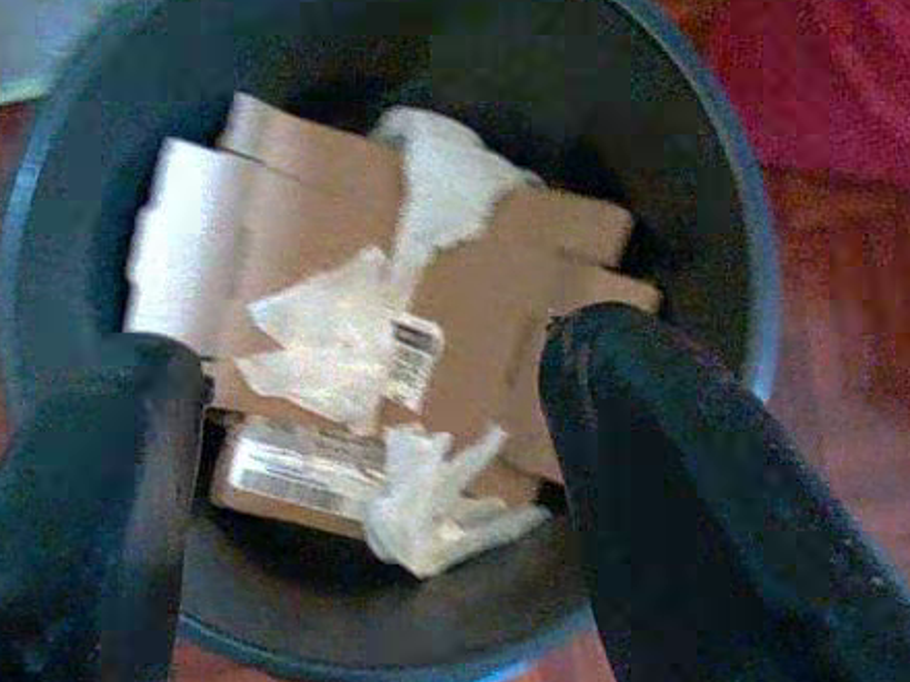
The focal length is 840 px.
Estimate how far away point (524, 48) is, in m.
0.366
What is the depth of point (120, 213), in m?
0.391
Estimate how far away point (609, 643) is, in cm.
8.4
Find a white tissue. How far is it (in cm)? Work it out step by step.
Location: (422, 525)
Edge pixels: (414, 427), (470, 556)
Apparent size = √((470 - 414)² + (556 - 427)²) = 141 px
Real size ≈ 7.1 cm
Depth = focal length · real size / apparent size = 840 · 7.1 / 141 = 42.3 cm
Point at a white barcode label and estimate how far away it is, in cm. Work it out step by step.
Location: (418, 339)
Edge pixels: (409, 409), (420, 319)
Apparent size = √((420 - 409)² + (409 - 319)²) = 91 px
Real size ≈ 4.8 cm
Depth = focal length · real size / apparent size = 840 · 4.8 / 91 = 44.3 cm
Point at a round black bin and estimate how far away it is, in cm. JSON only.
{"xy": [569, 73], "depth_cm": 35.6}
